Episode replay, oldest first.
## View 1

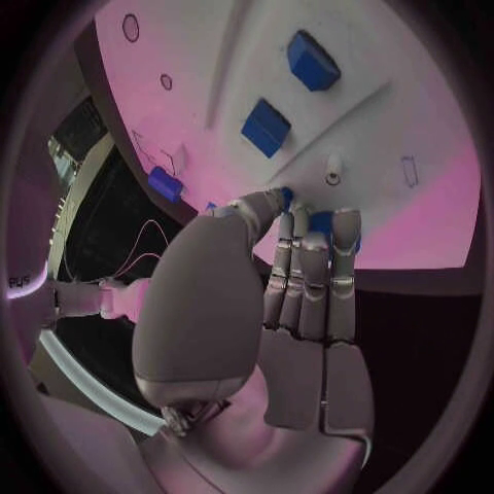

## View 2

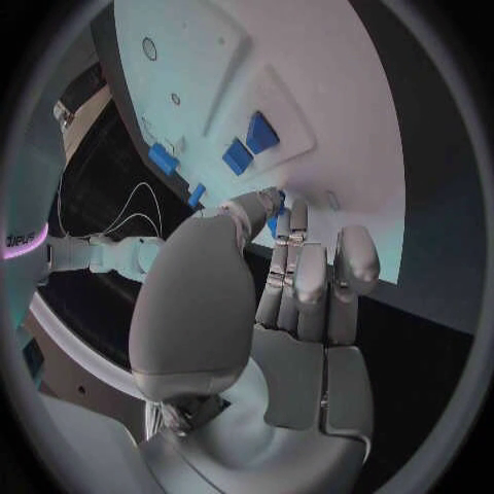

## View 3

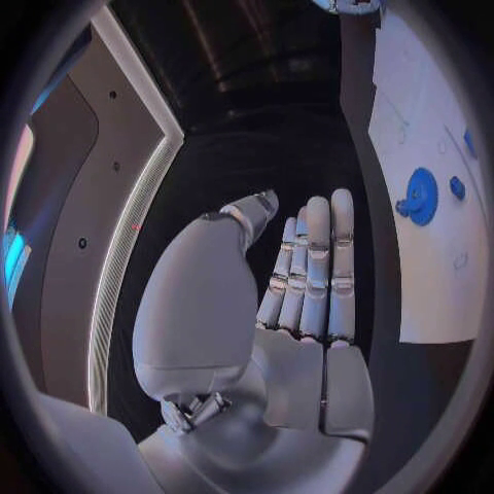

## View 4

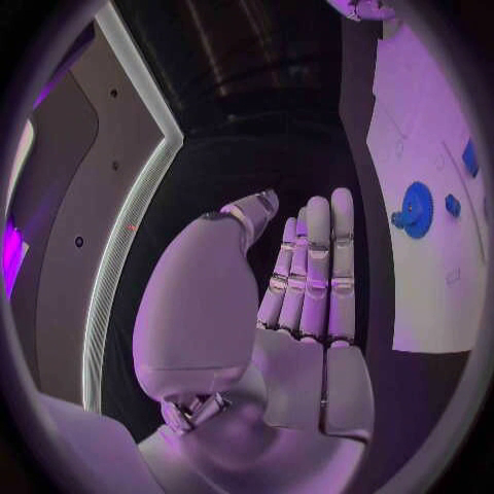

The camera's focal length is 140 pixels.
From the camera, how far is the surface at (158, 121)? 120.4 centimeters.
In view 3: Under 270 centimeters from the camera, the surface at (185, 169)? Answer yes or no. Yes.
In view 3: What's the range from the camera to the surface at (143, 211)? 119.4 centimeters.
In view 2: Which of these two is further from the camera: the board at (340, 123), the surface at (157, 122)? The surface at (157, 122).
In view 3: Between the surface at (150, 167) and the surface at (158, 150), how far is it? 20.1 centimeters.
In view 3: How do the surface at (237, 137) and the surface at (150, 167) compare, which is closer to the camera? The surface at (237, 137).
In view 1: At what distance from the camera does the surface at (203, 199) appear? 23.5 centimeters.
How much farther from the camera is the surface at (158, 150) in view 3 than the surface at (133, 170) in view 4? 17.7 centimeters.
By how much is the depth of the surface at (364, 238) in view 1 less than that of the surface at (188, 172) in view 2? 14.9 centimeters.
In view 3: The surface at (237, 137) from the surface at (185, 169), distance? 54.2 centimeters.
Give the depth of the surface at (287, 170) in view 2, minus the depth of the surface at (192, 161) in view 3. -106.9 centimeters.
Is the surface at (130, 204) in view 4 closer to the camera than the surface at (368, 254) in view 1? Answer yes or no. No.
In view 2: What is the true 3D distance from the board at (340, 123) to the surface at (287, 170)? 6.1 centimeters.
